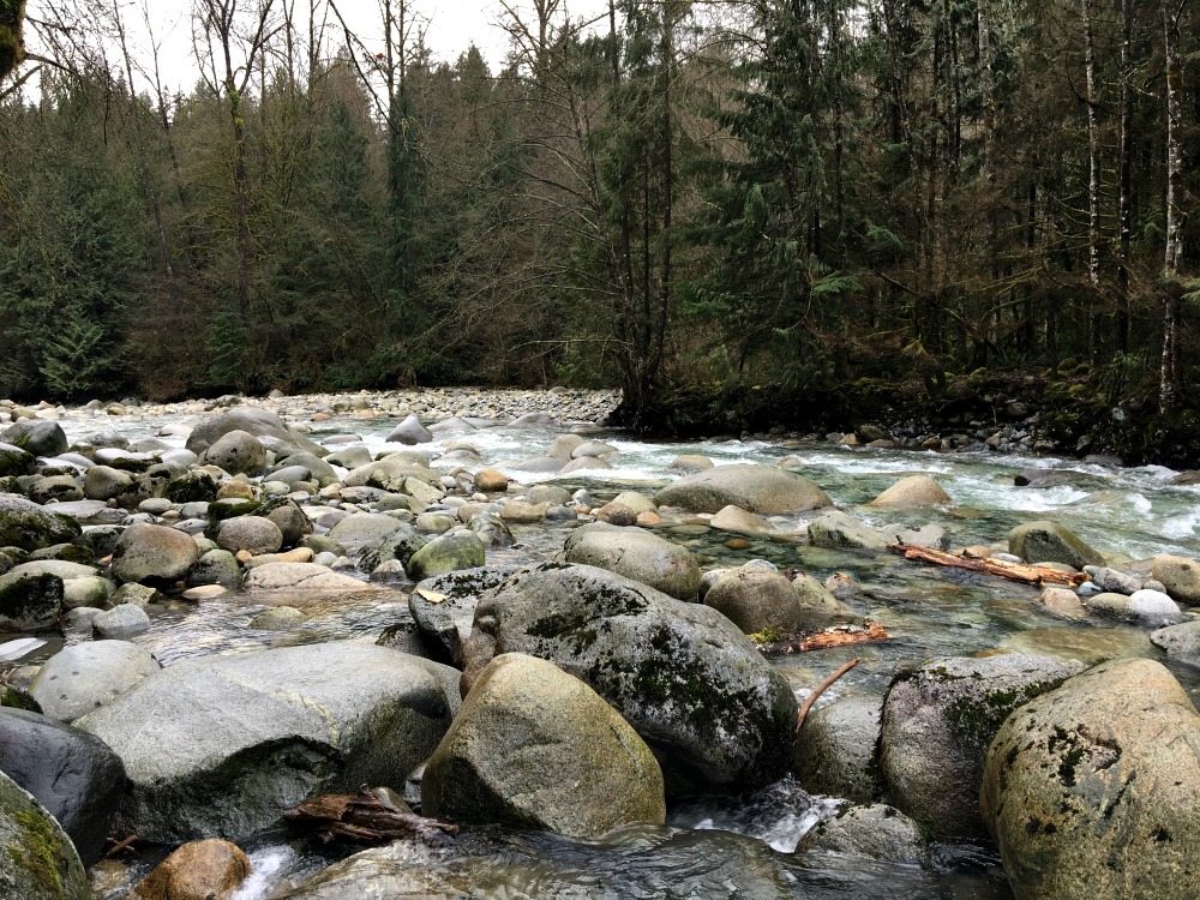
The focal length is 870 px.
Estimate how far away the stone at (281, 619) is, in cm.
520.7
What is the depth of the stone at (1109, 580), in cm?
564.5
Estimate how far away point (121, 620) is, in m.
5.08
